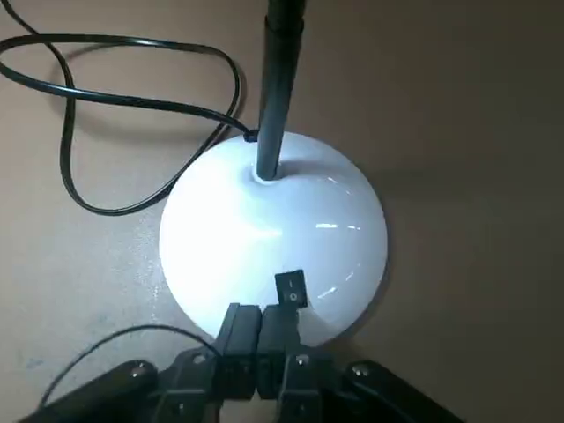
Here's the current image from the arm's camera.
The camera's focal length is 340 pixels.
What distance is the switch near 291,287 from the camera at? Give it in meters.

Roughly 0.177 m from the viewpoint.

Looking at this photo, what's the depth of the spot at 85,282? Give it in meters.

It's 0.200 m away.

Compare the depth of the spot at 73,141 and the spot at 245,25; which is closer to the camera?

That would be the spot at 73,141.

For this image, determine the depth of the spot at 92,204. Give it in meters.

About 0.214 m from the camera.

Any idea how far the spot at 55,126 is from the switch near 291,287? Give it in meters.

Just about 0.191 m.

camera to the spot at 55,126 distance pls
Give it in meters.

That's 0.226 m.

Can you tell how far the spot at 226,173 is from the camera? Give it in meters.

Looks like 0.207 m.

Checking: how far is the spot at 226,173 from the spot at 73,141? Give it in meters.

My estimate is 0.109 m.

